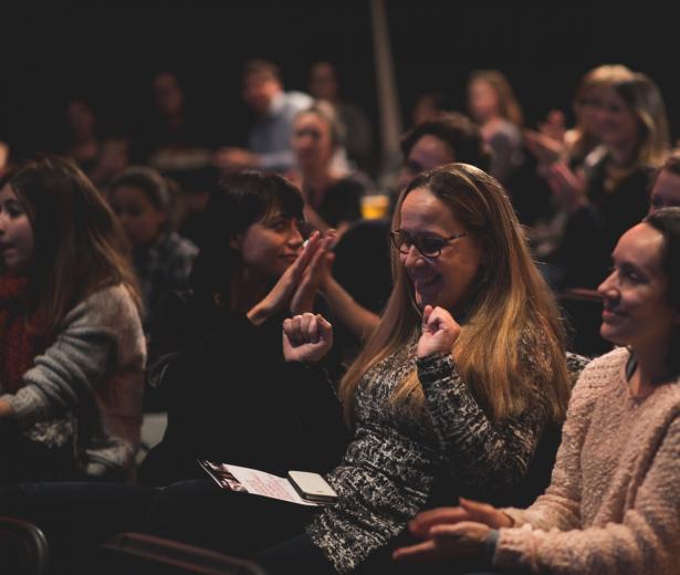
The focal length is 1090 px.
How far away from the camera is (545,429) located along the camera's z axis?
7.25 ft

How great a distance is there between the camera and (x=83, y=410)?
9.75 ft

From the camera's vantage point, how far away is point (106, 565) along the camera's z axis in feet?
6.40

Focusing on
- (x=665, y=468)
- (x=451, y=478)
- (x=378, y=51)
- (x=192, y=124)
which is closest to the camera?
(x=665, y=468)

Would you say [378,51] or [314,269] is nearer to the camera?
[314,269]

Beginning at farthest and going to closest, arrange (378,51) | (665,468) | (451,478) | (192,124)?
(378,51) → (192,124) → (451,478) → (665,468)

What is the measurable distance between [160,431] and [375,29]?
678cm

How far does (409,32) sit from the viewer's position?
34.2 feet

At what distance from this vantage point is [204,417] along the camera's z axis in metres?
2.70

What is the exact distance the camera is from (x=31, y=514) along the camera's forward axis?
8.15 ft

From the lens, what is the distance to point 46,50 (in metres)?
9.34

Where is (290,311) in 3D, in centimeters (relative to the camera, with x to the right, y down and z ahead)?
(-13, 6, 285)

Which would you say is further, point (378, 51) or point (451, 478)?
point (378, 51)

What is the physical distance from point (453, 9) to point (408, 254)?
27.3ft

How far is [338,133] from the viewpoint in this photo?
5785 mm

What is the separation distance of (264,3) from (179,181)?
355 cm

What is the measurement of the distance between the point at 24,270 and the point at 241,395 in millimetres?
774

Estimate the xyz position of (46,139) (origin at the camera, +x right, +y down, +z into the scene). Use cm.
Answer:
(-224, -113, 834)

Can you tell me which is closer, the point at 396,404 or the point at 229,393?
the point at 396,404

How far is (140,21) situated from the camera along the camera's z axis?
9.73m

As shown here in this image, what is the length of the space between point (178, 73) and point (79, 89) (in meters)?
0.91

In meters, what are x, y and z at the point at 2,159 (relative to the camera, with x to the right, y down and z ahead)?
(-1.89, -0.71, 6.10)

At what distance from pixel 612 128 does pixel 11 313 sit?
253 cm
